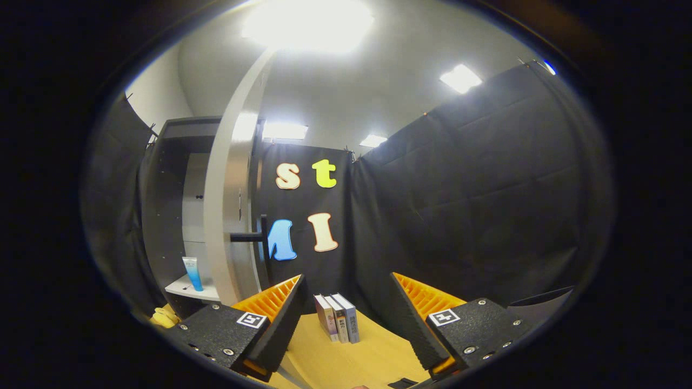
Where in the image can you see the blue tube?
(191, 273)

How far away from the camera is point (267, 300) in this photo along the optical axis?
0.278 ft
